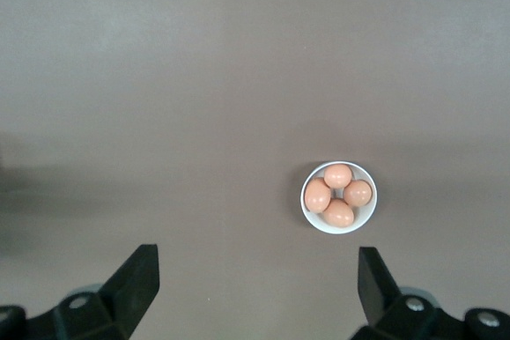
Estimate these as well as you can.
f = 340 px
> With 80 cm more along my pointing direction, would I still be short of the top egg seen at (337, 177)? Return a boolean.
false
> lateral delta fingertips to the bowl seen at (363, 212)
Report lengths in centimetres.
Around 14.2 cm to the right.
> Would lining up on the top egg seen at (337, 177) mean heading right? Return a boolean.
true
